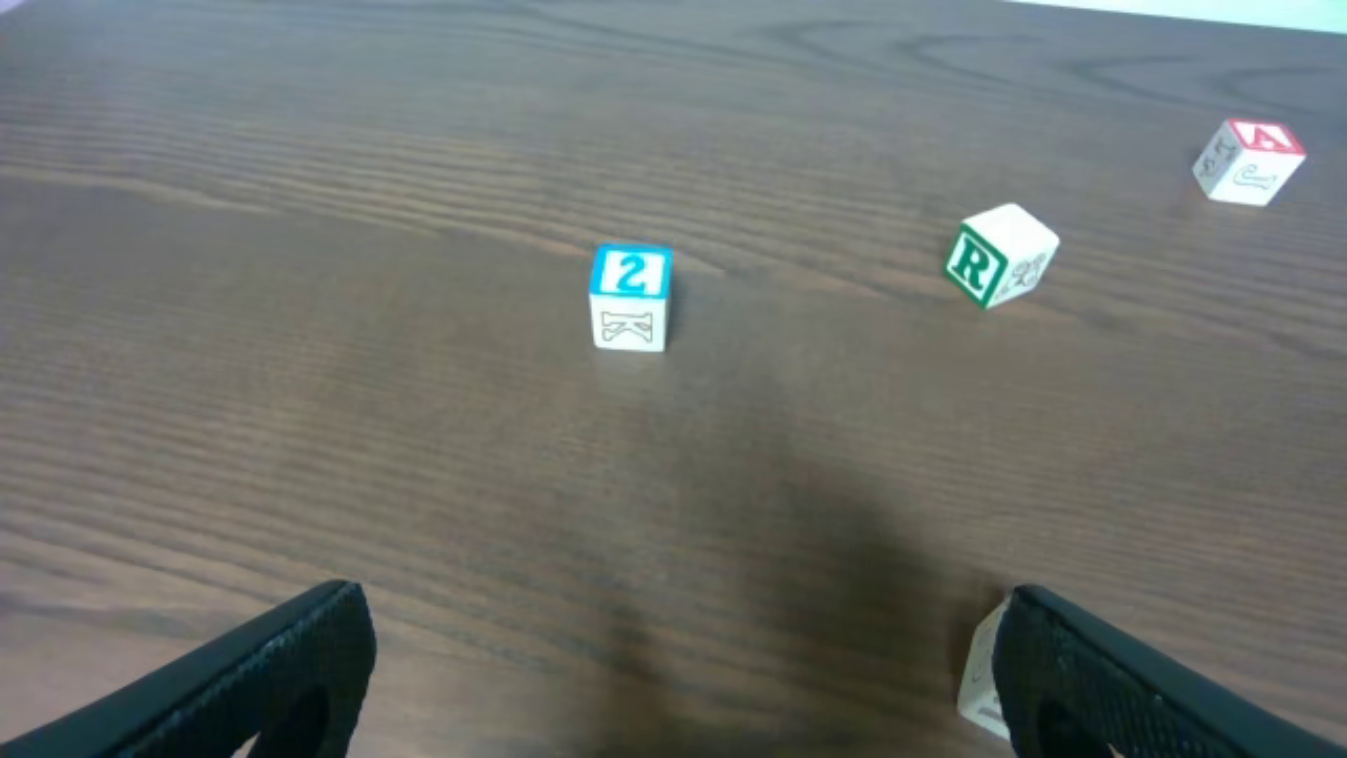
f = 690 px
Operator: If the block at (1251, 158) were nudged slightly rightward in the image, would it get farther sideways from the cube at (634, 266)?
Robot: yes
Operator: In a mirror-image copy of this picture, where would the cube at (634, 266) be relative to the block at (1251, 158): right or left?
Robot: right
